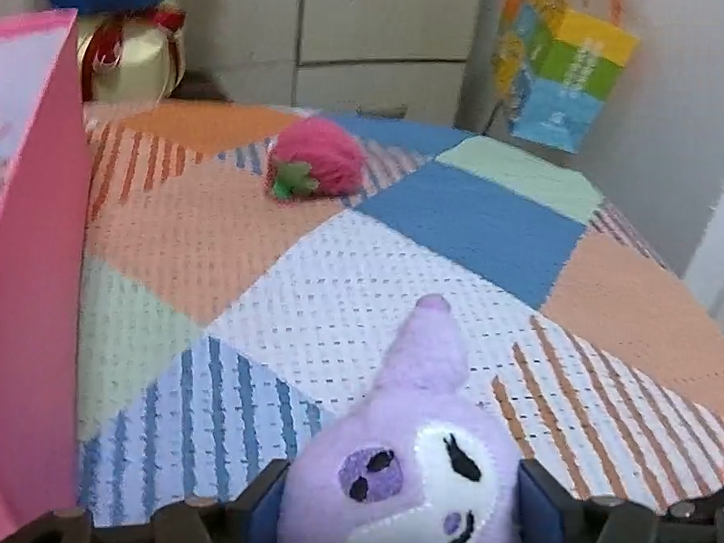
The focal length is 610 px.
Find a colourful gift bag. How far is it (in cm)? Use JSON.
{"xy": [557, 67], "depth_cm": 69.9}
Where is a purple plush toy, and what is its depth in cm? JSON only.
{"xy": [394, 482], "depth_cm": 13.2}
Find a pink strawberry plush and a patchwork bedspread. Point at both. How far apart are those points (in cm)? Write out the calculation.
Pink strawberry plush: pixel (312, 159), depth ≈ 32.6 cm
Patchwork bedspread: pixel (355, 286), depth ≈ 30.7 cm
Offset in the image plane ≈ 7.7 cm
Depth offset = 32.6 − 30.7 = 1.9 cm
Distance = √(offset in the image plane² + depth offset²) = √(7.7² + 1.9²) = 7.9 cm
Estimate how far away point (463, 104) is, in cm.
123.0
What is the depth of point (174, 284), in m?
0.291
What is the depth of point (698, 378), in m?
0.306
